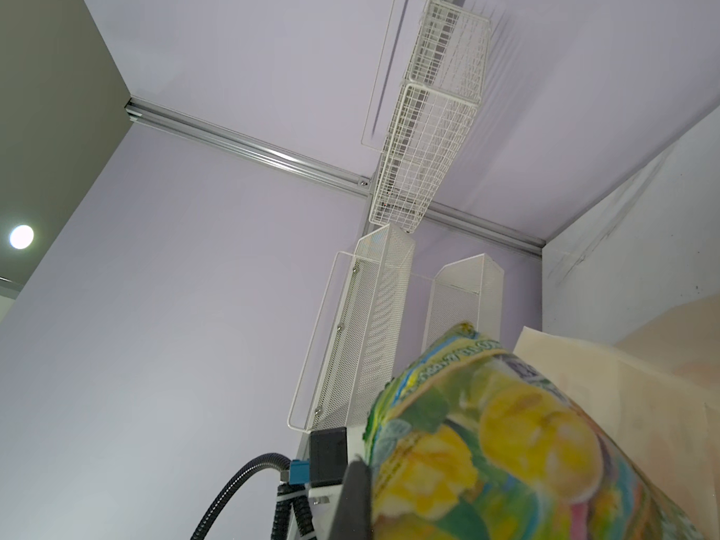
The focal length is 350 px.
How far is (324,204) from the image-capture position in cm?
76.8

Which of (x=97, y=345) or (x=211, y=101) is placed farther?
(x=211, y=101)

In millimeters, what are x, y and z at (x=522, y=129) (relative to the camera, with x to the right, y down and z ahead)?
(273, -221, 588)

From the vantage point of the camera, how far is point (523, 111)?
22.12 inches

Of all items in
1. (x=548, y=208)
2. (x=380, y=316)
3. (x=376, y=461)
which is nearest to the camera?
(x=376, y=461)

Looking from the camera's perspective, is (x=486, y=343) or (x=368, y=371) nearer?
(x=486, y=343)

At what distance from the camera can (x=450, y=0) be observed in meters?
0.44

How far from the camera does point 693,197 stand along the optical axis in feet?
1.46

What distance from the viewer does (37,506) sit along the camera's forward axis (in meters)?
0.51

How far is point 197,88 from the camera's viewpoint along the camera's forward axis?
70.3cm

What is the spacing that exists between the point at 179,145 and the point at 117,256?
0.26 metres

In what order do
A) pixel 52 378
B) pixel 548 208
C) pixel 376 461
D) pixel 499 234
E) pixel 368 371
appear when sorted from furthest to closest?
1. pixel 499 234
2. pixel 548 208
3. pixel 52 378
4. pixel 368 371
5. pixel 376 461

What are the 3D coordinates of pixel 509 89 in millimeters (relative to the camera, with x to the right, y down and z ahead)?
(230, -259, 538)

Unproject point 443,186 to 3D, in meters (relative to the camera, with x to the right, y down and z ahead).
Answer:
(0.180, -0.167, 0.750)

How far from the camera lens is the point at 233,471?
55.4cm

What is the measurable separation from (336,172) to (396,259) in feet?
0.97

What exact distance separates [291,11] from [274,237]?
1.181 ft

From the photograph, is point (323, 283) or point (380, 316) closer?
point (380, 316)

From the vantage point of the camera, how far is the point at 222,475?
550 millimetres

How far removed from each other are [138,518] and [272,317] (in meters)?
0.33

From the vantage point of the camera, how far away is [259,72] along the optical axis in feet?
2.07

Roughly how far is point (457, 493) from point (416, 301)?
63.3 cm

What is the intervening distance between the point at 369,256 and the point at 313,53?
335 millimetres
